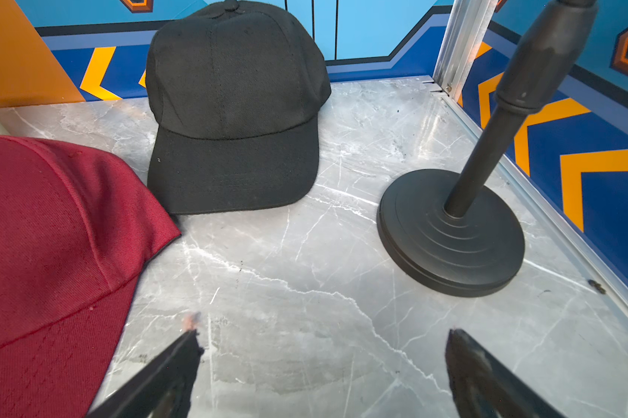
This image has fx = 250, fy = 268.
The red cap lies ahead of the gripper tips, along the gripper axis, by 3in.
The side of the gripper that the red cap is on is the left.
